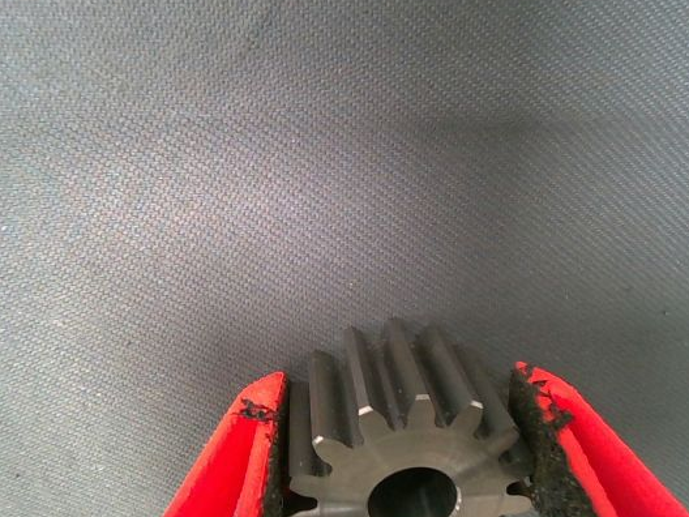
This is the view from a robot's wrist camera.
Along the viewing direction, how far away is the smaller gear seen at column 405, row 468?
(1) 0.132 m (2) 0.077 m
2
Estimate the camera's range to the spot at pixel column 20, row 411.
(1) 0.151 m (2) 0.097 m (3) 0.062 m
2
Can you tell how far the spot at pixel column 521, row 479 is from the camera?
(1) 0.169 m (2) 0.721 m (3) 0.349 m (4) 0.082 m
4
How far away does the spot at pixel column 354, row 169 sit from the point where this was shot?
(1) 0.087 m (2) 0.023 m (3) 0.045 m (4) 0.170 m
1
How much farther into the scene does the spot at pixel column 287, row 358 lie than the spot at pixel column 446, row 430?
0.022 m
